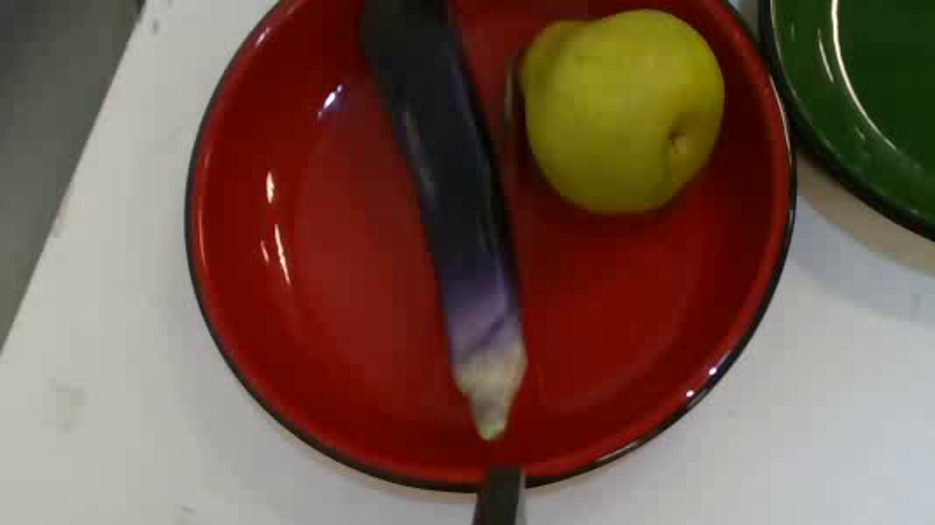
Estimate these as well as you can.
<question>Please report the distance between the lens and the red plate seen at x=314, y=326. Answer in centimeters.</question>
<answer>~44.3 centimeters</answer>
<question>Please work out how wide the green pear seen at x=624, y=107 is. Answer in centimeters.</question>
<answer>~7.6 centimeters</answer>
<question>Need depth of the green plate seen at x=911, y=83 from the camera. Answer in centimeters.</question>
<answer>~43.4 centimeters</answer>
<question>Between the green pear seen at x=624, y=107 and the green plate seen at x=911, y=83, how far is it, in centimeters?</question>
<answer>~13.4 centimeters</answer>
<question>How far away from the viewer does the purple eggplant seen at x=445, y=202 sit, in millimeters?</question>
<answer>~414 millimeters</answer>
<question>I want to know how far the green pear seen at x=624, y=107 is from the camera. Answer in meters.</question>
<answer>~0.378 meters</answer>
